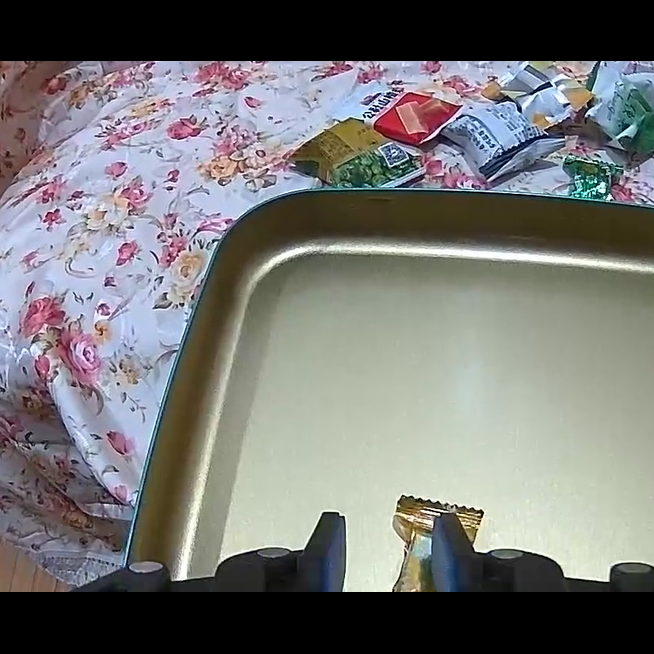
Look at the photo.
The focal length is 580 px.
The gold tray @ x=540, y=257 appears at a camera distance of 258 mm.
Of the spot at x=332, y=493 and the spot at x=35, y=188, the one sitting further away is the spot at x=35, y=188.
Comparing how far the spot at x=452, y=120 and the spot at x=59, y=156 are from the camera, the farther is the spot at x=59, y=156.
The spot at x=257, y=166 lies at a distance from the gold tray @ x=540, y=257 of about 174 mm.
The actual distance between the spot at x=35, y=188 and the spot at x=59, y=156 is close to 36 mm.
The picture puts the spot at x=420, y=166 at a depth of 305 mm.
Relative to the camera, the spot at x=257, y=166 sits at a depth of 340 mm.
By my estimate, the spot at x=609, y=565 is 175 mm from the camera.
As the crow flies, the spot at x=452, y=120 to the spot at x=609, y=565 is 253 mm.
